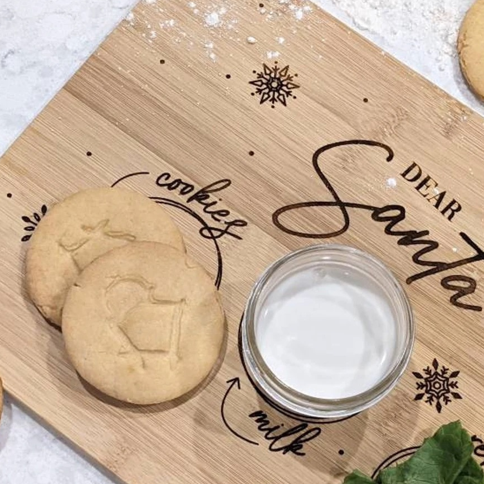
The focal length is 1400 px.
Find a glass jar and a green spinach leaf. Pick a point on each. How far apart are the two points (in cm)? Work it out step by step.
Glass jar: at (327, 331), depth ≈ 62.0 cm
Green spinach leaf: at (427, 470), depth ≈ 62.0 cm
Gap across the image ≈ 7.6 cm
Depth gap = 62.0 - 62.0 = 0.0 cm
Distance = √(gap across the image² + depth gap²) = √(7.6² + 0.0²) = 7.6 cm
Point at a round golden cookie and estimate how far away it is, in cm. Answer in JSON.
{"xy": [143, 323], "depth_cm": 61.6}
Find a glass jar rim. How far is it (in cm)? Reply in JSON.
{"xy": [296, 395], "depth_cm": 59.8}
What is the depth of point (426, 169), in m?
0.664
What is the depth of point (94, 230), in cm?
63.7
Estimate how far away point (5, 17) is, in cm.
72.6
